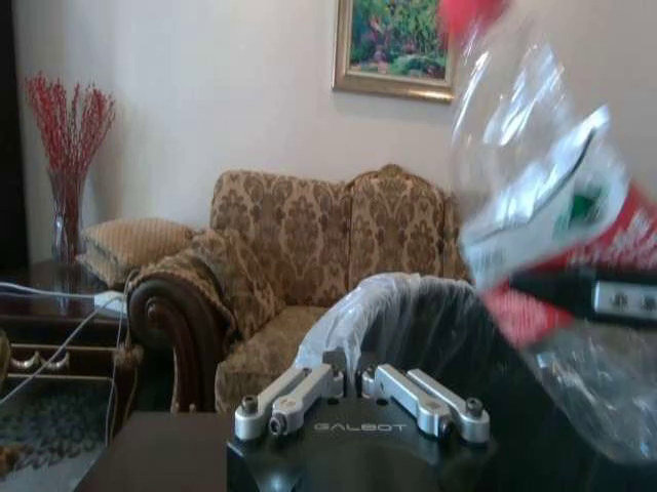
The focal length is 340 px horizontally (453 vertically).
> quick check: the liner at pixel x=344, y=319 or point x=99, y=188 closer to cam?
That would be the liner at pixel x=344, y=319.
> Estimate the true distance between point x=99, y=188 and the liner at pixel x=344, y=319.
That's roughly 231.1 centimetres.
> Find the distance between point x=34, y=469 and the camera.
Looks like 133.5 centimetres.
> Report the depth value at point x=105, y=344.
Somewhere near 130.0 centimetres.
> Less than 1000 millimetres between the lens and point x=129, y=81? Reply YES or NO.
NO
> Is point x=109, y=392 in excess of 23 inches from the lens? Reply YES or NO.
YES
